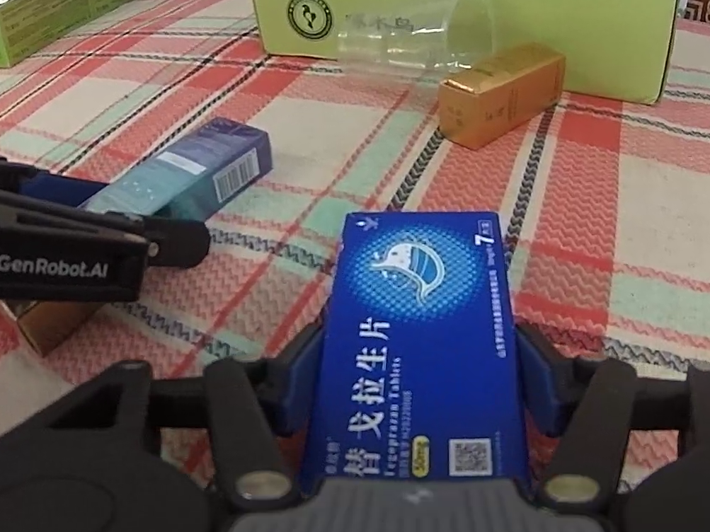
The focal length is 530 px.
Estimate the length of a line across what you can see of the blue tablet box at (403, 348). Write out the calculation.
True size ≈ 4.9 cm
Opposite edges: (323, 352), (515, 344)
Size in the image = √((515 - 323)² + (352 - 344)²) = 192 px
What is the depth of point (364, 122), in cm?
28.3
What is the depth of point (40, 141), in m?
0.292
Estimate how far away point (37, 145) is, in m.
0.287
